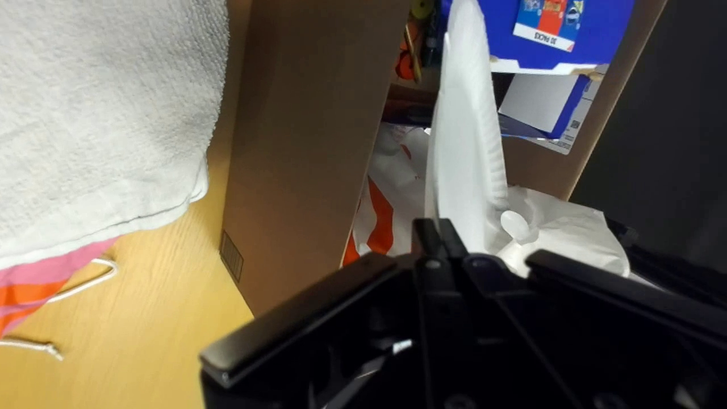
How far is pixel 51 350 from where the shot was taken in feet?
1.647

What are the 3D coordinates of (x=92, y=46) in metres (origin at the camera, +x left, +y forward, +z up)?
(0.164, 0.252, 0.096)

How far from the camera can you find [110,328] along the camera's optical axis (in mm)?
538

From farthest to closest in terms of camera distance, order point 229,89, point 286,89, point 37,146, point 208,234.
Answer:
point 208,234 > point 229,89 > point 286,89 > point 37,146

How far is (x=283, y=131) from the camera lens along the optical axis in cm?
42.2

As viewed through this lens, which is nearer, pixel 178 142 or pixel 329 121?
pixel 178 142

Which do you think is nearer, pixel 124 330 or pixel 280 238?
pixel 280 238

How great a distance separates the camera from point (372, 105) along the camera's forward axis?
0.312 meters

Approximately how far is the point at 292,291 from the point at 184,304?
0.252 meters

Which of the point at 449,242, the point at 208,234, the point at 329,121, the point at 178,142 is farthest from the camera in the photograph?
the point at 208,234

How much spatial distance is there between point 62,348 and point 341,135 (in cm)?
45.4

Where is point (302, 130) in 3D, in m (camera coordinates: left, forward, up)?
(0.058, 0.393, 0.071)

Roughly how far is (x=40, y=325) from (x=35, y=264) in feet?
0.445

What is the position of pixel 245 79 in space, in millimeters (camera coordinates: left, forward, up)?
(137, 483, 146)

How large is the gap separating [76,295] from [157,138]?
1.017ft

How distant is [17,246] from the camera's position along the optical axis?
28.9 cm

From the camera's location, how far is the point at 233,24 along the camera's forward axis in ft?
1.529

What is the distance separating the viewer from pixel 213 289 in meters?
0.607

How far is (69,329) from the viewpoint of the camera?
0.507 m

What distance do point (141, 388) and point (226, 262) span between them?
0.242m

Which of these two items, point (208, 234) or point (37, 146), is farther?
point (208, 234)

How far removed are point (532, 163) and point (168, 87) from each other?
0.569m

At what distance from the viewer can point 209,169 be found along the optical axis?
20.74 inches
